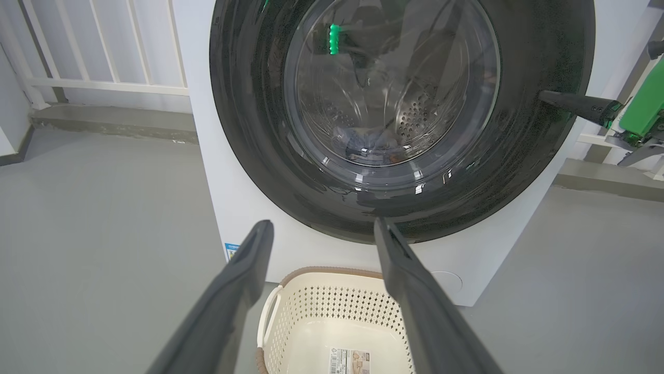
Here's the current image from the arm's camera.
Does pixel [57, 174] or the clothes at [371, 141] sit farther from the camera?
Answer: Pixel [57, 174]
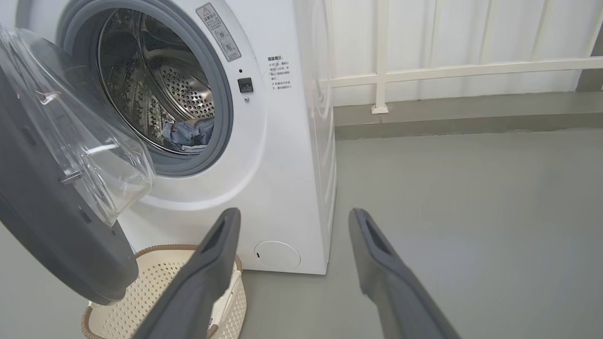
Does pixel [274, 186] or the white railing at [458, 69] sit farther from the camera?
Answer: The white railing at [458, 69]
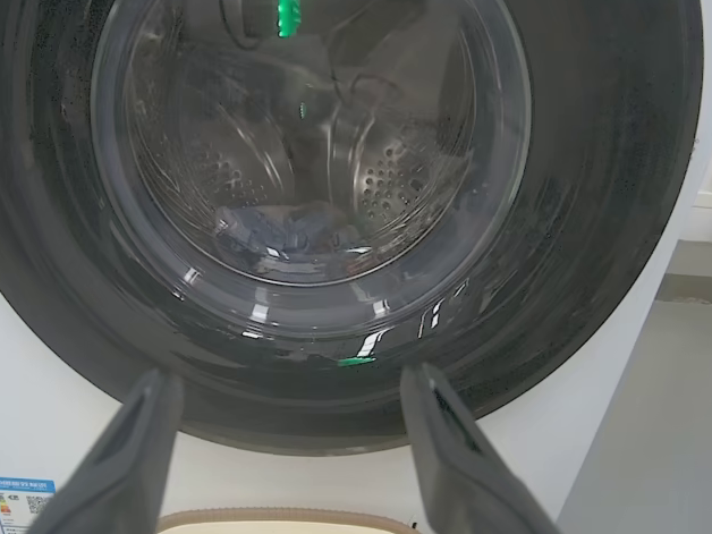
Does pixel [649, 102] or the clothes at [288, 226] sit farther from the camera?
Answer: The clothes at [288, 226]
